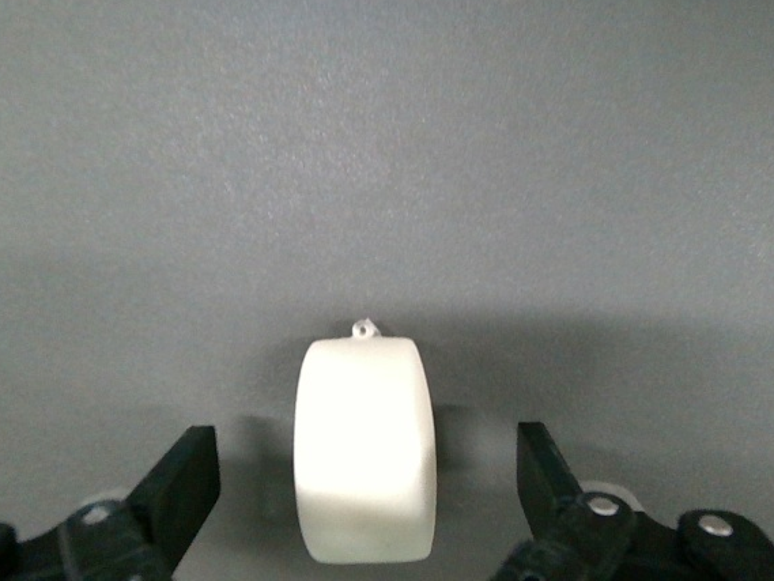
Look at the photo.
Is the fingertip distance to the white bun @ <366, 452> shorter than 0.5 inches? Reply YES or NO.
NO
